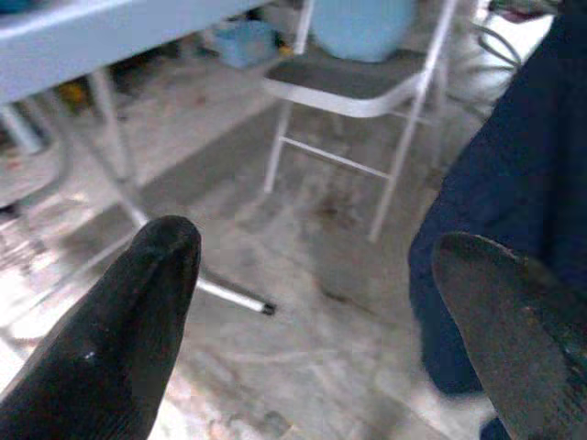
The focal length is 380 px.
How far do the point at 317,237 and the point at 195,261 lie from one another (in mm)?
947

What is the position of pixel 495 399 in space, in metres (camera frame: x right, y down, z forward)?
(0.042, 0.037, 0.076)

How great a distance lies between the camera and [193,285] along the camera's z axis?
95 mm

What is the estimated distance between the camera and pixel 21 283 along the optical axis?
0.991m

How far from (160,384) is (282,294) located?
860mm

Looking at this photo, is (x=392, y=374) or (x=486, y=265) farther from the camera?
(x=392, y=374)

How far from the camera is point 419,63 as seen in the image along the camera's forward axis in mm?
918

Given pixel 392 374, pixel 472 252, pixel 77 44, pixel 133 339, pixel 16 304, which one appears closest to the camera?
pixel 133 339

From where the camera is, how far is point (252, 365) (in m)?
0.815

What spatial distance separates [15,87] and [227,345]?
681mm

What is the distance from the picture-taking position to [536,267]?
72 millimetres

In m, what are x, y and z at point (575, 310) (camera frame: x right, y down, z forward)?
(0.047, 0.015, 0.061)

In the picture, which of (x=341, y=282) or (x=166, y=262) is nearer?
(x=166, y=262)

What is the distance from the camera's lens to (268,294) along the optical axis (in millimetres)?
923

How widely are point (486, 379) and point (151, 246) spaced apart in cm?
7.6

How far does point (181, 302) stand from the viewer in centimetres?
8.3

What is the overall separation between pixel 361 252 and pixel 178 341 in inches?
36.63

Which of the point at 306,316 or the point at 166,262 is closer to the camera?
the point at 166,262

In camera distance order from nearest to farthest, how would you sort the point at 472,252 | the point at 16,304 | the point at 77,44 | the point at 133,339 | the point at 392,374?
the point at 133,339 < the point at 472,252 < the point at 77,44 < the point at 392,374 < the point at 16,304

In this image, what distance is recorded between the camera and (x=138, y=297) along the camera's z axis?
65mm

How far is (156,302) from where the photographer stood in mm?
69

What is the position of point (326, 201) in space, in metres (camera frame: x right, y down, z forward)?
(0.097, -0.061, 1.137)

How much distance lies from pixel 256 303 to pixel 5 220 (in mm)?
516
